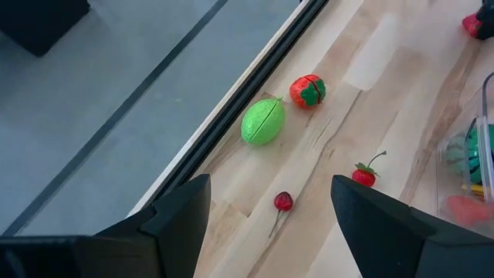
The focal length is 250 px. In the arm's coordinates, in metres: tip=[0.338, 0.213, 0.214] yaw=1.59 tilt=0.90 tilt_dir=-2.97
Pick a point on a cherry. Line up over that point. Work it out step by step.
Cherry: pixel (283, 201)
Where the gripper would land: (292, 248)
Error right in the picture ≈ -0.005 m
Error up in the picture ≈ 0.047 m
Picture right, in the arm's axes = (cos(yaw), sin(yaw)) = (cos(1.59), sin(1.59)) = (-0.019, 1.000)
Picture up, in the arm's axes = (-sin(yaw), cos(yaw)) = (-1.000, -0.019)
Move = error right × picture right + error up × picture up = -0.005 × (-0.019, 1.000) + 0.047 × (-1.000, -0.019) = (-0.047, -0.006) m
Target = tip + move = (0.338, 0.213) + (-0.047, -0.006) = (0.291, 0.207) m
Length of the move = √((-0.047)² + (-0.006)²) = 0.047 m
Lined up to begin with (within 0.02 m)? 0.047 ≥ 0.02, so no
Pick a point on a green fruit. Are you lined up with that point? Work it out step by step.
Green fruit: pixel (263, 122)
Where the gripper would land: (292, 248)
Error right in the picture ≈ -0.021 m
Error up in the picture ≈ 0.139 m
Picture right, in the arm's axes = (cos(yaw), sin(yaw)) = (cos(1.59), sin(1.59)) = (-0.019, 1.000)
Picture up, in the arm's axes = (-sin(yaw), cos(yaw)) = (-1.000, -0.019)
Move = error right × picture right + error up × picture up = -0.021 × (-0.019, 1.000) + 0.139 × (-1.000, -0.019) = (-0.139, -0.024) m
Target = tip + move = (0.338, 0.213) + (-0.139, -0.024) = (0.199, 0.189) m
Length of the move = √((-0.139)² + (-0.024)²) = 0.141 m
Lined up (within 0.02 m)? 0.141 ≥ 0.02, so no
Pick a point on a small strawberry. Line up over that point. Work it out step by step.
Small strawberry: pixel (363, 175)
Where the gripper would land: (292, 248)
Error right in the picture ≈ 0.087 m
Error up in the picture ≈ 0.070 m
Picture right, in the arm's axes = (cos(yaw), sin(yaw)) = (cos(1.59), sin(1.59)) = (-0.019, 1.000)
Picture up, in the arm's axes = (-sin(yaw), cos(yaw)) = (-1.000, -0.019)
Move = error right × picture right + error up × picture up = 0.087 × (-0.019, 1.000) + 0.070 × (-1.000, -0.019) = (-0.072, 0.086) m
Target = tip + move = (0.338, 0.213) + (-0.072, 0.086) = (0.266, 0.299) m
Length of the move = √((-0.072)² + 0.086²) = 0.112 m
Lined up to begin with (within 0.02 m)? 0.112 ≥ 0.02, so no
